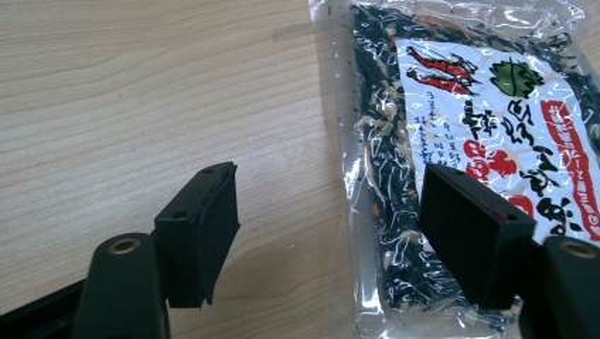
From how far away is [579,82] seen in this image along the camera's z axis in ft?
0.578

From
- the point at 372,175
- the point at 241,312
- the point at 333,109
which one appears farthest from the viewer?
the point at 333,109

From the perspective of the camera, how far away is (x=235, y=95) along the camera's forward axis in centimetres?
16.1

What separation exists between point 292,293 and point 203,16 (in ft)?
0.520

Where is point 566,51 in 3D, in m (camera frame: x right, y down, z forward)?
(0.172, -0.077, 0.197)

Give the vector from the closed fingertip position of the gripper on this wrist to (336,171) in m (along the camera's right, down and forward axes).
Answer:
(0.008, -0.007, 0.040)

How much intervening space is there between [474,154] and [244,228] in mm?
116

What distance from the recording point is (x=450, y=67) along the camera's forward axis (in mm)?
170

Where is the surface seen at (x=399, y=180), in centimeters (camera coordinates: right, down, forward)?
(4.6, 0.5, 14.1)

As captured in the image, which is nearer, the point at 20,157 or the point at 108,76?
the point at 20,157

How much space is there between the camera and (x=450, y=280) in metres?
0.127

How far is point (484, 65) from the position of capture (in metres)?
0.173

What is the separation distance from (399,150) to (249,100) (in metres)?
0.080

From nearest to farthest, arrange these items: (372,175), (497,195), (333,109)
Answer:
(497,195) → (372,175) → (333,109)

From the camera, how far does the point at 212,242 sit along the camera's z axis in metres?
0.077

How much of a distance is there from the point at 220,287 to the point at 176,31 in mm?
138

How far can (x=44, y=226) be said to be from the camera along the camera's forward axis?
0.122m

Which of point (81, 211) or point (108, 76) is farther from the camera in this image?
point (108, 76)

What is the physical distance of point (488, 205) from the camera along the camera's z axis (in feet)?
0.241

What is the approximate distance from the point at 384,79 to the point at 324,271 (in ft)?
0.336

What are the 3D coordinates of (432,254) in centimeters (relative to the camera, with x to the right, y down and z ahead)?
(5.6, 3.6, 12.9)

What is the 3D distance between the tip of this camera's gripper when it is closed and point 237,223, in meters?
0.034

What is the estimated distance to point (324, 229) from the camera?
14.2cm

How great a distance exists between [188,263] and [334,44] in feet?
0.519

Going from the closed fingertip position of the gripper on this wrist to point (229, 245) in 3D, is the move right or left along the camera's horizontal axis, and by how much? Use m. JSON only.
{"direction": "left", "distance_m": 0.031}

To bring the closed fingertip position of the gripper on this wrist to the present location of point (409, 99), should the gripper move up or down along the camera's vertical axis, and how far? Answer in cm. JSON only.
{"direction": "up", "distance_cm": 4.4}
